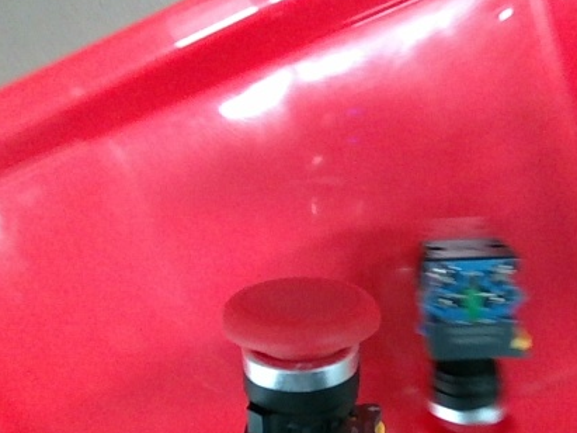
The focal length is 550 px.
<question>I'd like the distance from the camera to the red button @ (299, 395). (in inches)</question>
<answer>4.8 in</answer>
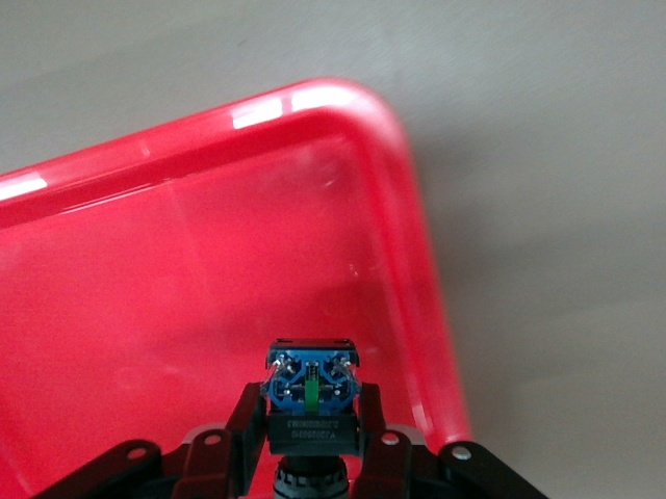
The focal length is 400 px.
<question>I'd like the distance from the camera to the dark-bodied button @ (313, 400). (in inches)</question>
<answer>5.4 in</answer>
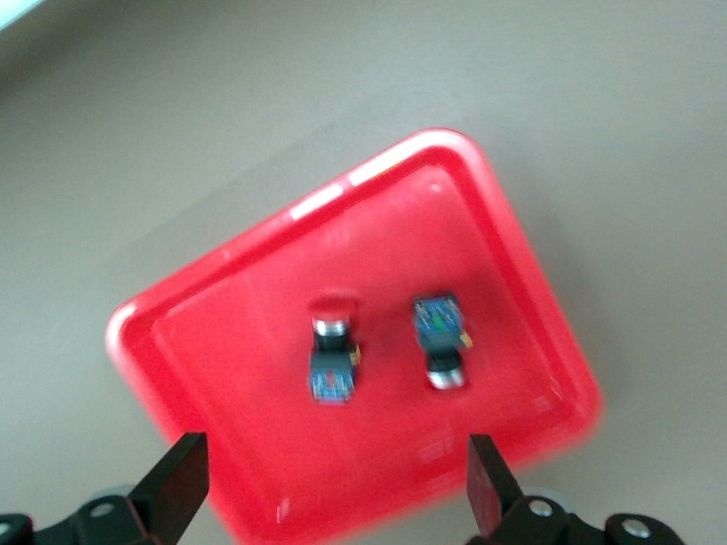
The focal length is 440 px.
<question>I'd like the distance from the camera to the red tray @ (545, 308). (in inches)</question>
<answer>12.4 in</answer>
